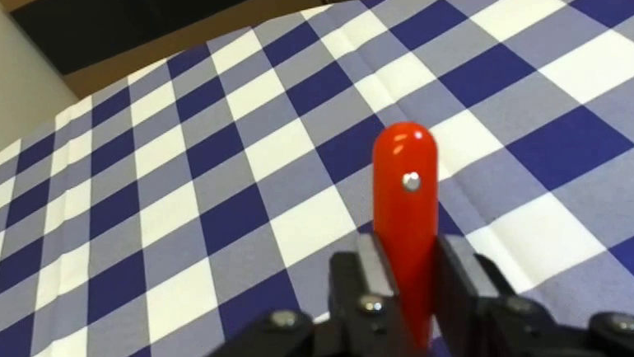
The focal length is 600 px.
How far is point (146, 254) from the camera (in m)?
0.392
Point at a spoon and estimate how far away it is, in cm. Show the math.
Position in the image: (407, 192)
Endpoints: (376, 234), (436, 234)
Apparent size = 436 − 376 = 60 px
Actual size ≈ 1.6 cm
Depth = focal length × actual size / apparent size = 600 × 1.6 / 60 = 16.0 cm
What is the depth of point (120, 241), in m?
0.415
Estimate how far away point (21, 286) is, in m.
0.436
